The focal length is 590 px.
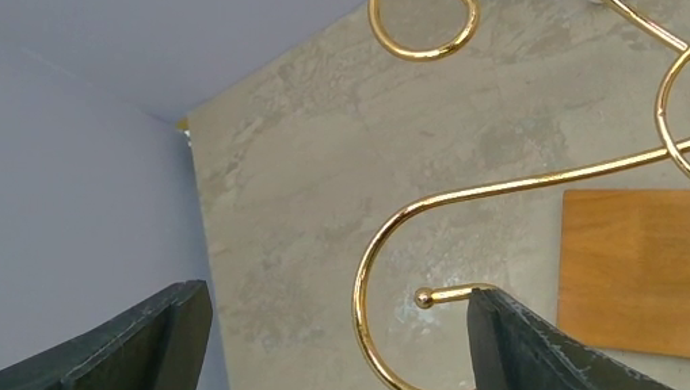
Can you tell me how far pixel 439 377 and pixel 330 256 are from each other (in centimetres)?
15.8

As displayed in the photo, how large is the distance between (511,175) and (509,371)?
0.444m

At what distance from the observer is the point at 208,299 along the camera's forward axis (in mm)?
130

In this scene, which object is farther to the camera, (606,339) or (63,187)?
(63,187)

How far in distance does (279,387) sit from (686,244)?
37.7 cm

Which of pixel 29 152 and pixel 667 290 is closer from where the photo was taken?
pixel 667 290

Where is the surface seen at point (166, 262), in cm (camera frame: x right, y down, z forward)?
(-19.2, 7.2, 63.7)

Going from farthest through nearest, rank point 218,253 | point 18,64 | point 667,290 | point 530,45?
point 218,253 > point 18,64 > point 530,45 > point 667,290

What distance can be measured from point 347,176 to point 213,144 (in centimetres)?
19.9

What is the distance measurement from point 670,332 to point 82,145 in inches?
21.87

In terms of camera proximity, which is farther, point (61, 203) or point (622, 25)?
point (61, 203)

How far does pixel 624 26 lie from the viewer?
49.4cm

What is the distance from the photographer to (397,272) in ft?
1.770

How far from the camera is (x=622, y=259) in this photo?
1.412 feet

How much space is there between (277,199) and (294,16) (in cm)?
20.4

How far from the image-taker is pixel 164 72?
0.673m

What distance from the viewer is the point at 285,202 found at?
62.7 cm

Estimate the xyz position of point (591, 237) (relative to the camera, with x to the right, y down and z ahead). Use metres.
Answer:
(0.190, 0.033, 0.445)

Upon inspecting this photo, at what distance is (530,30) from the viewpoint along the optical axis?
0.538 meters

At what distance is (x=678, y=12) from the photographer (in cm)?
47.4

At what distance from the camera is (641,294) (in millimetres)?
418

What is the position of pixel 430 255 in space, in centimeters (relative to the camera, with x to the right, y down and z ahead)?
(7.7, 5.4, 52.9)

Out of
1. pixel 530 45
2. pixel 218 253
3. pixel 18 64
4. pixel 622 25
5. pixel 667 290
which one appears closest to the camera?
pixel 667 290
